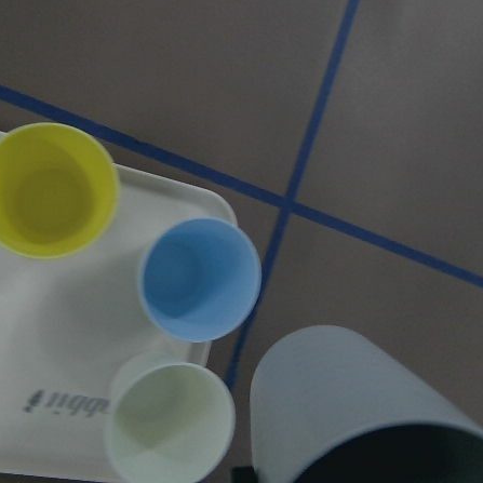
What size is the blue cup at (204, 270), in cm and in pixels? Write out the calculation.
Real size ≈ 7.7 cm
Endpoints: (172, 335), (228, 223)
Size in the image = √((228 − 172)² + (335 − 223)²) = 125 px
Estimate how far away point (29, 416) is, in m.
0.344
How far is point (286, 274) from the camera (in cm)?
41.7
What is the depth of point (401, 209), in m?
0.456
